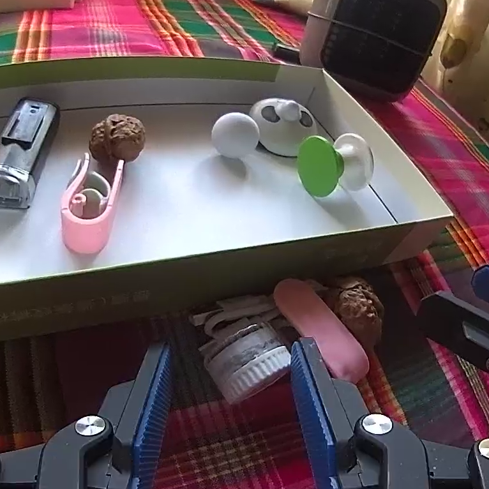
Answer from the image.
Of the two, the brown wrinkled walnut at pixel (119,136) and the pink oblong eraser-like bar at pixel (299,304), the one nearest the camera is the pink oblong eraser-like bar.
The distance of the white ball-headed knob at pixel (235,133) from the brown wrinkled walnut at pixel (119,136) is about 6.4 cm.
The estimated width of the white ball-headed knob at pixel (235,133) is 2.6 cm.
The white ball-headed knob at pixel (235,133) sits 20.4 cm from the camera.
